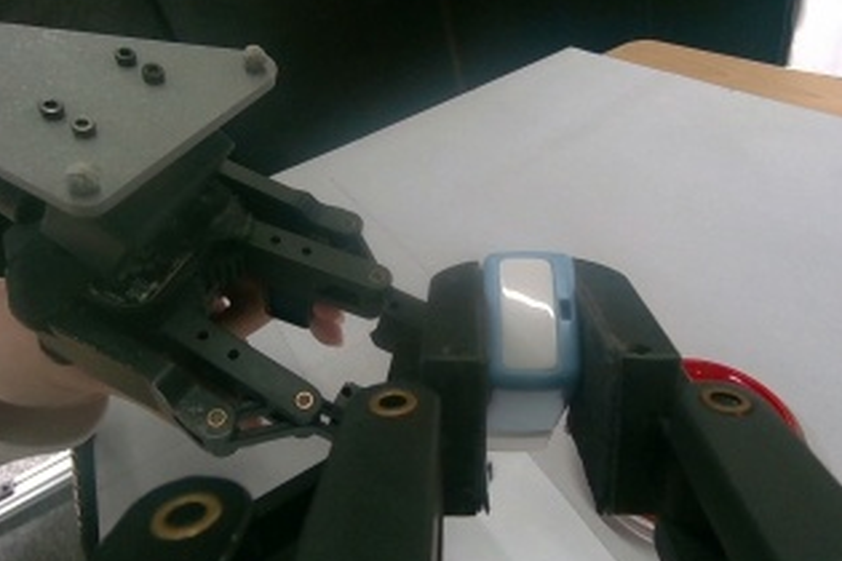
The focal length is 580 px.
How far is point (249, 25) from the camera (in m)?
1.07
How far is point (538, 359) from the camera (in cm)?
8.6
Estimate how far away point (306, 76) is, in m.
1.16
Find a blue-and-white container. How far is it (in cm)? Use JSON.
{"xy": [527, 321], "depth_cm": 8.8}
